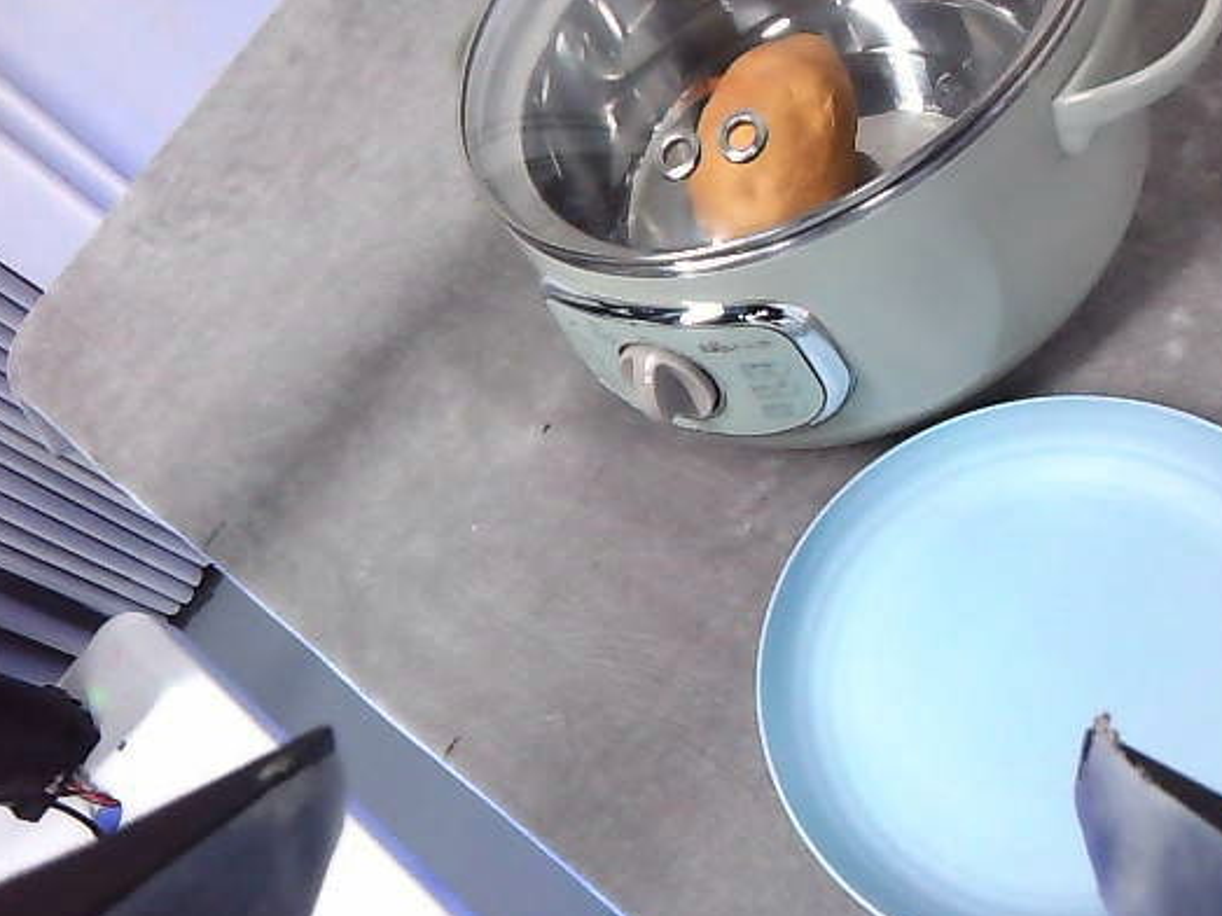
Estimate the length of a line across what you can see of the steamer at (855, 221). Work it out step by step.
True span ≈ 22.9 cm
Edges: (505, 221), (1129, 221)
Span in the image = 1129 - 505 = 624 px
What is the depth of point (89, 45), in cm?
121.6
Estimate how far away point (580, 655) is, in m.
0.454
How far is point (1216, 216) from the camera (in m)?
0.422
